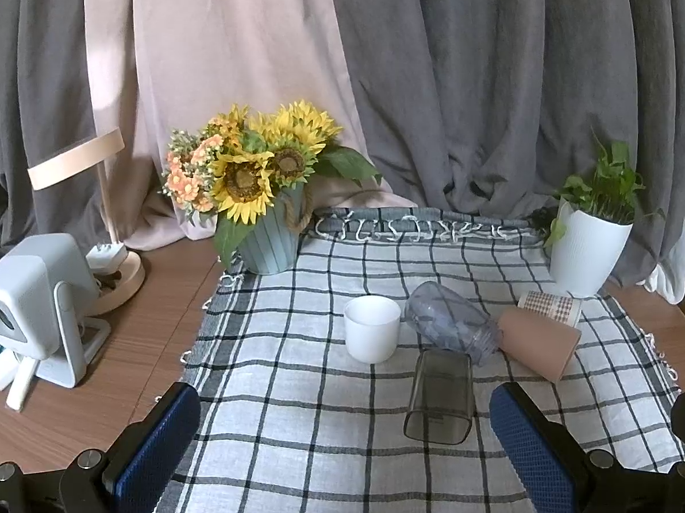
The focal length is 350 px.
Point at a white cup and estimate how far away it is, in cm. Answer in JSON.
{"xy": [372, 318], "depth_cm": 42.7}
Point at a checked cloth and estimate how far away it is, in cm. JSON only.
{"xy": [299, 494], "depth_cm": 29.6}
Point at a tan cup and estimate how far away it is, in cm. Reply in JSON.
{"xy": [545, 344], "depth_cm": 37.3}
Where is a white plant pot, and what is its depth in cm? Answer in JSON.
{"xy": [583, 259], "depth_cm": 48.4}
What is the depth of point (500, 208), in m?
0.631
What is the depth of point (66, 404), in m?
0.361
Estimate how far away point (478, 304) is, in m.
0.519
